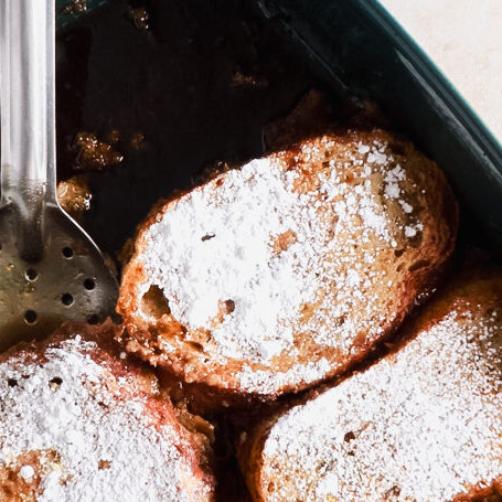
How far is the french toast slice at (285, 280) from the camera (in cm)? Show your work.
Endpoints: (127, 351), (449, 188)
Physical span: about 13.2 cm
Apparent span = sqrt((449 - 127)^2 + (351 - 188)^2) = 361 px
Focal length: about 1720 px
Depth = focal length * physical span / apparent span = 1720 * 13.2 / 361 = 62.9 cm
